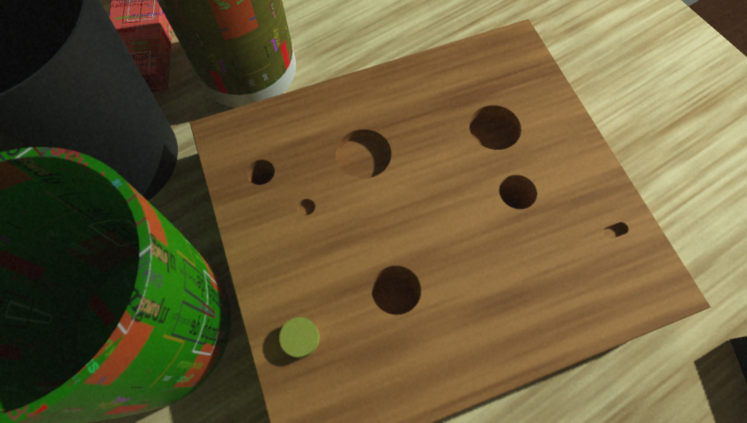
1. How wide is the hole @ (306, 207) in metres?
0.009 meters
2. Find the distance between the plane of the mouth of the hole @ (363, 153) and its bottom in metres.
0.008 meters
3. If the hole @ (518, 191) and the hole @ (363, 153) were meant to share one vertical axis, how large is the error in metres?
0.083 meters
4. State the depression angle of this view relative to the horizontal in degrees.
68°
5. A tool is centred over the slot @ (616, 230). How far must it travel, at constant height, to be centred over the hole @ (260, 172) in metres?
0.183 meters
